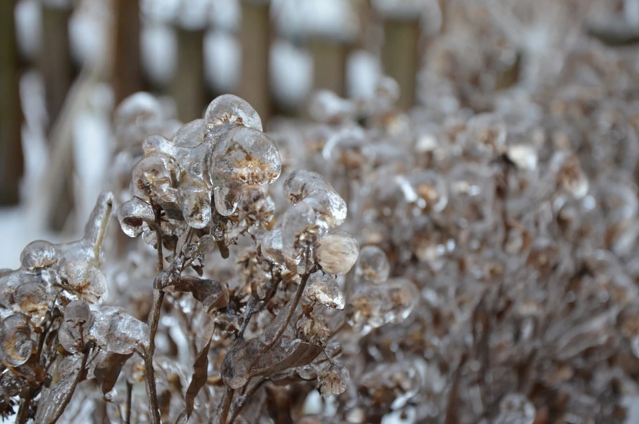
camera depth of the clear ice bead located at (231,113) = 26.5 cm
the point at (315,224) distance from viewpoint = 24.2 cm
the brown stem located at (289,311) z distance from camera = 25.6 cm
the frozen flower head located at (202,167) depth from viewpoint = 25.4 cm
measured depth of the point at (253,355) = 26.6 cm
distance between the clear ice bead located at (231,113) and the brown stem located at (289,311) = 4.9 cm
